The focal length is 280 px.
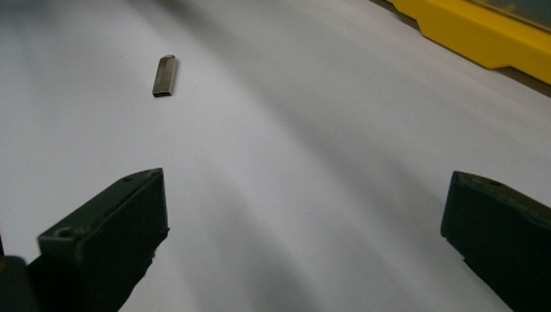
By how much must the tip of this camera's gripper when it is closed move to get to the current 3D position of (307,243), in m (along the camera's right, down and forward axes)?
(0.006, 0.034, 0.018)

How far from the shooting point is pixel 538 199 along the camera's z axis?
130 mm

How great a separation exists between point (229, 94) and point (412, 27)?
0.14 m

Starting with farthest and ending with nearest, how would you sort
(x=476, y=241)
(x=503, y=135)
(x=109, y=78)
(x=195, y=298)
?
(x=109, y=78), (x=503, y=135), (x=195, y=298), (x=476, y=241)

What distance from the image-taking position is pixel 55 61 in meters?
0.23

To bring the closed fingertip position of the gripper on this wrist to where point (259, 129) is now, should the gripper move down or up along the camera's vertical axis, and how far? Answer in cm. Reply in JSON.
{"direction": "up", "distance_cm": 2.2}

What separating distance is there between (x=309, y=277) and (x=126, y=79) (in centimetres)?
18.4

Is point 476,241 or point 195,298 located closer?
point 476,241

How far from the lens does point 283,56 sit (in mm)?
201

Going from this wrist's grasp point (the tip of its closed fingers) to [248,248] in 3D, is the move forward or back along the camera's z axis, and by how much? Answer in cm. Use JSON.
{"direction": "forward", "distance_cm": 2.0}

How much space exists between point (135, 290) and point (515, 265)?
13.7 centimetres

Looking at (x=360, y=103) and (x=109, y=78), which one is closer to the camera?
(x=360, y=103)

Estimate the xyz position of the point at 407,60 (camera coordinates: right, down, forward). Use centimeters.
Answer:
(8.8, -6.3, 18.6)

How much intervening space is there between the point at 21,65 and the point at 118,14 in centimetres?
8.8

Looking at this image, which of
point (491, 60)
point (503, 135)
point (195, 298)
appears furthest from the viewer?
point (491, 60)

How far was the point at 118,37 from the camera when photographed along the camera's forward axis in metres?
0.24

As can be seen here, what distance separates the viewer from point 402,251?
12.4 centimetres

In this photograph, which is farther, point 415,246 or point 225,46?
point 225,46

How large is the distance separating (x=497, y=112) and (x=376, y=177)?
0.08 meters

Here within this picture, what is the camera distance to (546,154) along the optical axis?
0.464 ft

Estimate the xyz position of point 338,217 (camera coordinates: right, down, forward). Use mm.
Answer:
(30, 30, 136)

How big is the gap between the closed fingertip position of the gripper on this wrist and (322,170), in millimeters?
41

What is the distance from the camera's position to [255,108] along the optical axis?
17.8cm

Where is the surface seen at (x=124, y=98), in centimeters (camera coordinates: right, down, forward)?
(-10.5, -4.0, 19.5)

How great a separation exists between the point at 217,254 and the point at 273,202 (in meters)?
0.04

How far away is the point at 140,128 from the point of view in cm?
17.9

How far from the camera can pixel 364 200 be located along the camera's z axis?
0.455 feet
